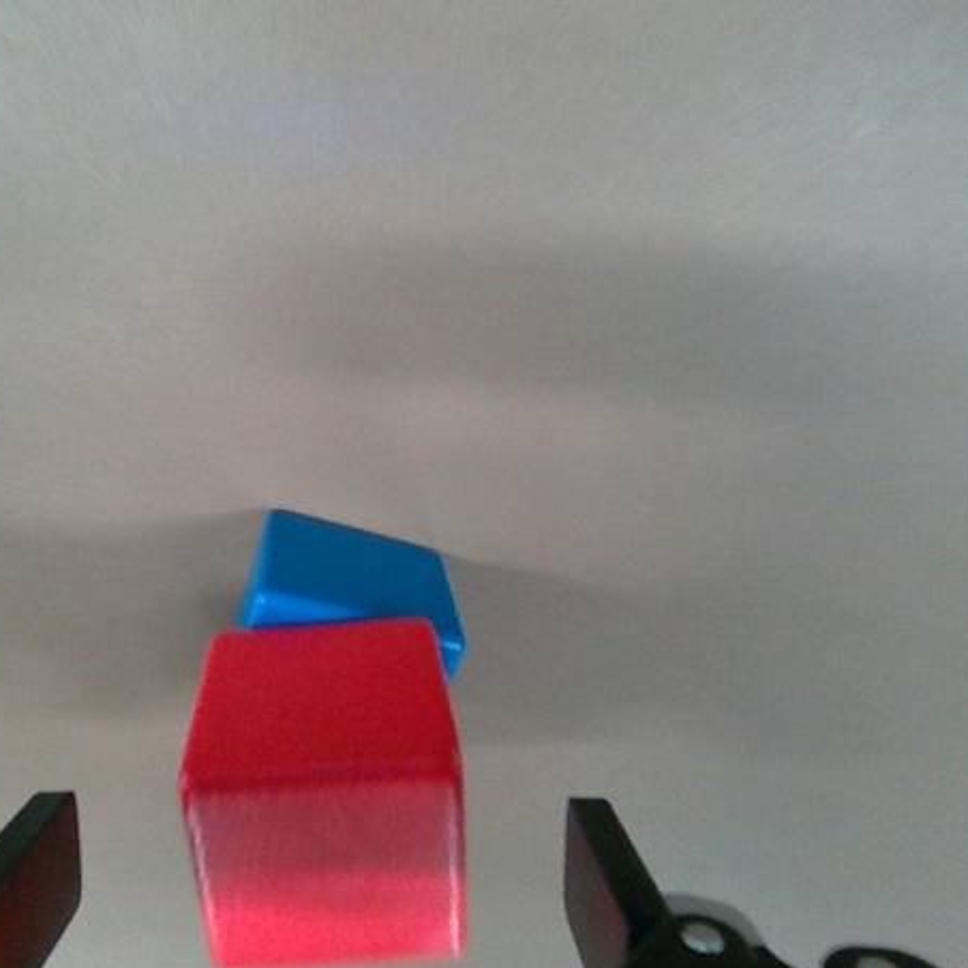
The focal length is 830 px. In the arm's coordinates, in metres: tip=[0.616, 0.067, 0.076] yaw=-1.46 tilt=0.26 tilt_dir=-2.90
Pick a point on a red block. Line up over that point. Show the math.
Red block: at (324, 814)
Going straight down, the gripper lands at: (331, 818)
Gap right in the picture ~ 0.000 m
Gap up in the picture ~ 0.015 m
Picture right, in the arm's axes = (cos(yaw), sin(yaw)) = (cos(-1.46), sin(-1.46)) = (0.111, -0.994)
Picture up, in the arm's axes = (-sin(yaw), cos(yaw)) = (0.994, 0.111)
Move = gap right * picture right + gap up * picture up = 0.000 * (0.111, -0.994) + 0.015 * (0.994, 0.111) = (0.015, 0.002) m
New position = tip + move = (0.616, 0.067) + (0.015, 0.002) = (0.631, 0.069) m
Distance to move = sqrt(0.015**2 + 0.002**2) = 0.015 m
Lined up already (within 0.02 m)? 0.015 < 0.02, so yes
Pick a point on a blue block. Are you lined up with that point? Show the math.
Blue block: at (343, 575)
Going straight down, the gripper lands at: (331, 818)
Gap right in the picture ~ 0.003 m
Gap up in the picture ~ 0.030 m
Picture right, in the arm's axes = (cos(yaw), sin(yaw)) = (cos(-1.46), sin(-1.46)) = (0.111, -0.994)
Picture up, in the arm's axes = (-sin(yaw), cos(yaw)) = (0.994, 0.111)
Move = gap right * picture right + gap up * picture up = 0.003 * (0.111, -0.994) + 0.030 * (0.994, 0.111) = (0.030, 0.000) m
New position = tip + move = (0.616, 0.067) + (0.030, 0.000) = (0.646, 0.067) m
Distance to move = sqrt(0.030**2 + 0.000**2) = 0.030 m
Lined up (within 0.02 m)? 0.030 >= 0.02, so no
